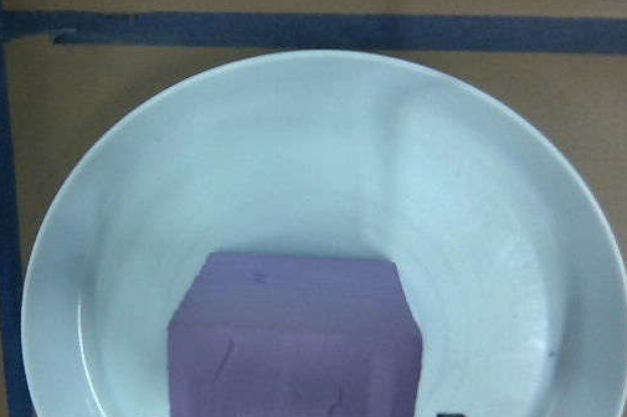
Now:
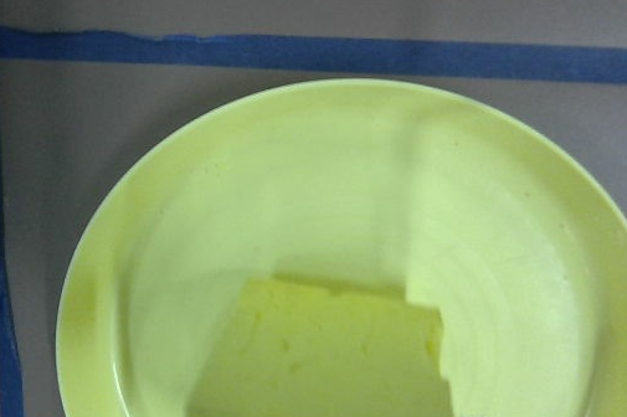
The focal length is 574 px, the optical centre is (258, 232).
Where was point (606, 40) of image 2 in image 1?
out of view
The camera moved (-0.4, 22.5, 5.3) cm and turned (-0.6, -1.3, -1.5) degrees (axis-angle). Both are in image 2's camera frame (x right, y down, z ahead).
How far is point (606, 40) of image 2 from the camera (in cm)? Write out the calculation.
In image 1: out of view, so can't triangulate
Depth by eye: about 17.1 cm
